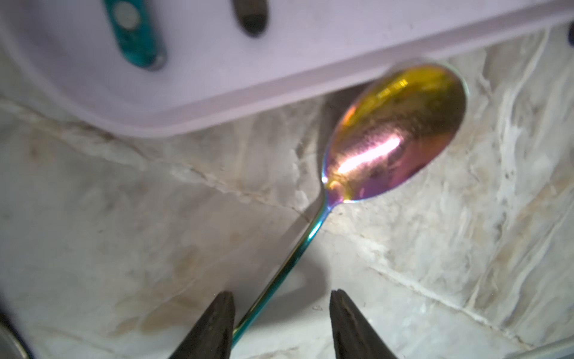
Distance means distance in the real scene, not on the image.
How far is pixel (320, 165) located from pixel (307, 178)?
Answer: Just about 8 millimeters.
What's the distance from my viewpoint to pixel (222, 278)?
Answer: It's about 92 millimeters away.
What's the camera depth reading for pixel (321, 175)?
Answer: It's about 86 millimeters away.
